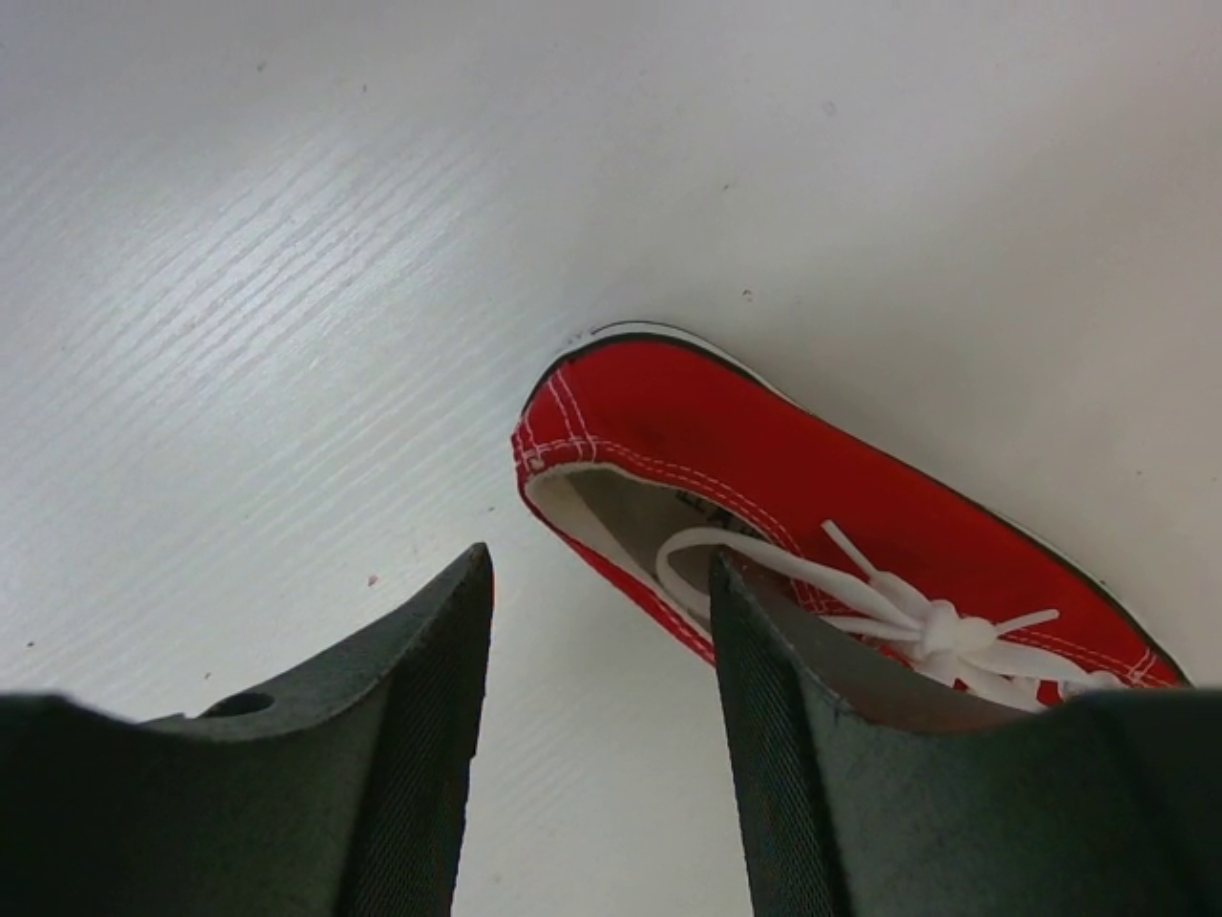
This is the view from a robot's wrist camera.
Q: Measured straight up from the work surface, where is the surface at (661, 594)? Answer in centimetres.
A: 6.0cm
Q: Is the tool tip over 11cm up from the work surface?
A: no
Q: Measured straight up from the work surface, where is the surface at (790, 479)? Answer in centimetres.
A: 4.5cm
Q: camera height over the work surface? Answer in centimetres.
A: 21.1cm
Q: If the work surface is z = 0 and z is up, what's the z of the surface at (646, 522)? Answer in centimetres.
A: 4.9cm
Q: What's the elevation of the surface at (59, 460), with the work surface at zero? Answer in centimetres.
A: 0.0cm
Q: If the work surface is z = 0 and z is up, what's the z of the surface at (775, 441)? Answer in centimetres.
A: 4.2cm
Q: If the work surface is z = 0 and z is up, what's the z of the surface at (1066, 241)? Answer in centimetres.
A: 0.0cm
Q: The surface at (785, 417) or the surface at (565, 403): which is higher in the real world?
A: the surface at (565, 403)
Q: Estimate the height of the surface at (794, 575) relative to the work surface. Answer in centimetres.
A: 4.7cm
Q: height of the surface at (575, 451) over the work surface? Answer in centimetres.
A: 7.3cm
